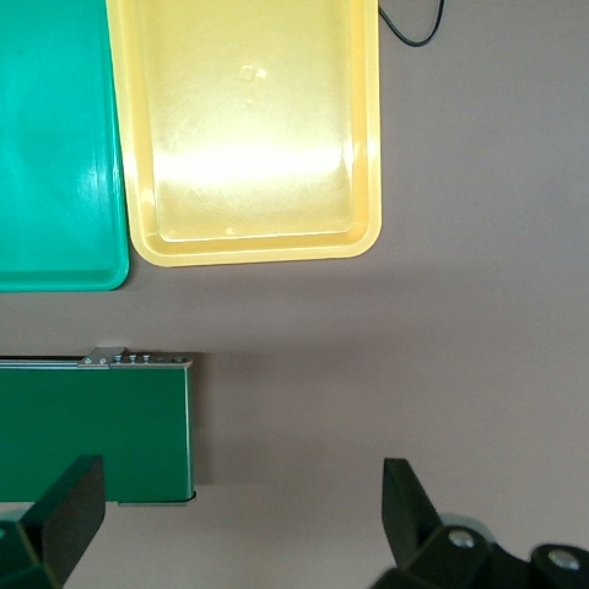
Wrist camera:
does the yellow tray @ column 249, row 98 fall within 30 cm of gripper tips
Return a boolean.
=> False
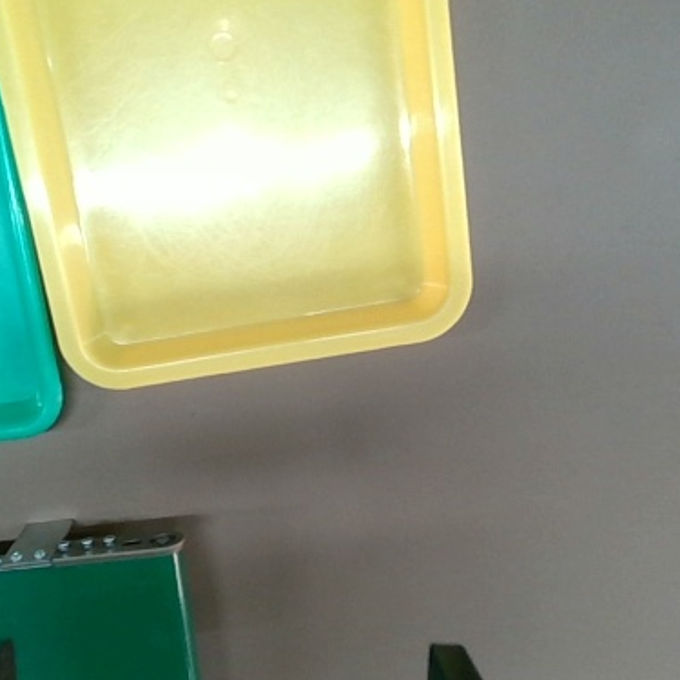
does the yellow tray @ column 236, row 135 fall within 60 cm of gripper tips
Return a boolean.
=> True
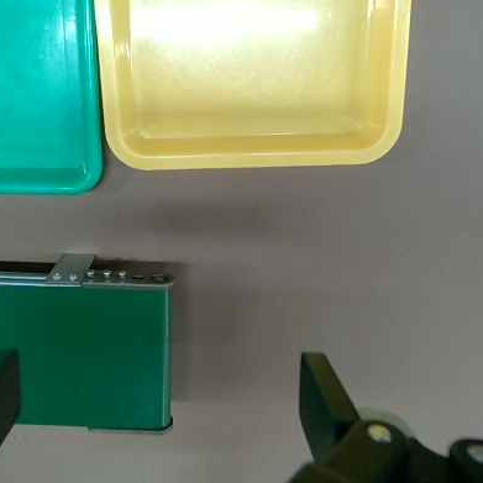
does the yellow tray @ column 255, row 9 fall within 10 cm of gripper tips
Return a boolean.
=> False
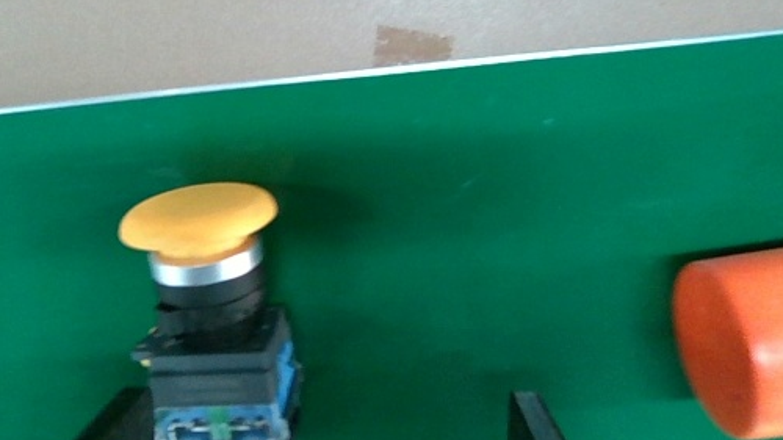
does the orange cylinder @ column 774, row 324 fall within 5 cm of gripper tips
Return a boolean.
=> False
